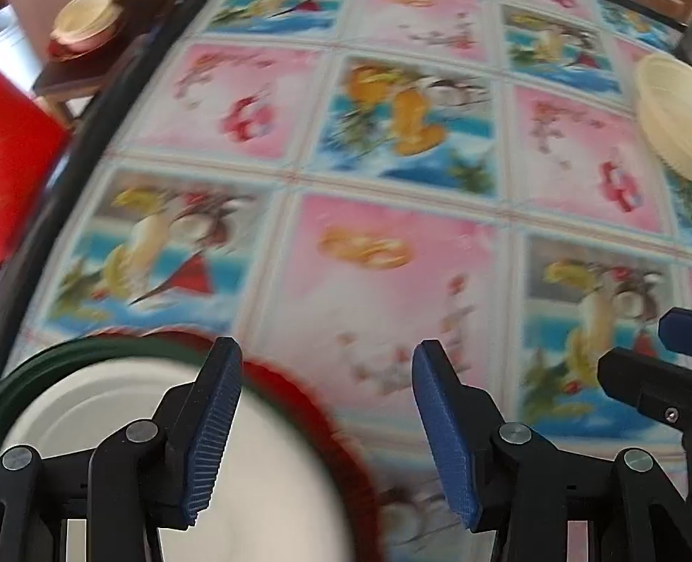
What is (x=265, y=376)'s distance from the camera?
177mm

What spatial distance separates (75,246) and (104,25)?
756mm

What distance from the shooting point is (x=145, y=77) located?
32.0 centimetres

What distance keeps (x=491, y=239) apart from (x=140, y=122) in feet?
0.896

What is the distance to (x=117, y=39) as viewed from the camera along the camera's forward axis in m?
0.750

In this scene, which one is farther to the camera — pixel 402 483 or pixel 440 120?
pixel 440 120

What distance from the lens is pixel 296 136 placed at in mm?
292

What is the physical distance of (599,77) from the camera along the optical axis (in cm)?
33.9

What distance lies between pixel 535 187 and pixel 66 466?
0.299 metres

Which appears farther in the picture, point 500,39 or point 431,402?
point 500,39

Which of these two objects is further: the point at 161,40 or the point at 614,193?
the point at 161,40

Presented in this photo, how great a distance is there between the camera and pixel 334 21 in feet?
1.159

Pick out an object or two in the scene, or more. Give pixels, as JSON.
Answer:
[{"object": "red plate", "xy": [323, 407]}]

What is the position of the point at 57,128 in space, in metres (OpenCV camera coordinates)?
(-0.458, -0.235, 0.551)

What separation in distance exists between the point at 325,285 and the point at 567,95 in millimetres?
274

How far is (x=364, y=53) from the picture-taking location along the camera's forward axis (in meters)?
0.332

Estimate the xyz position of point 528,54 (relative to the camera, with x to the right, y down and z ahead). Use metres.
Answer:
(0.176, -0.210, 0.346)

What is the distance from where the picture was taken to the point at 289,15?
1.176ft
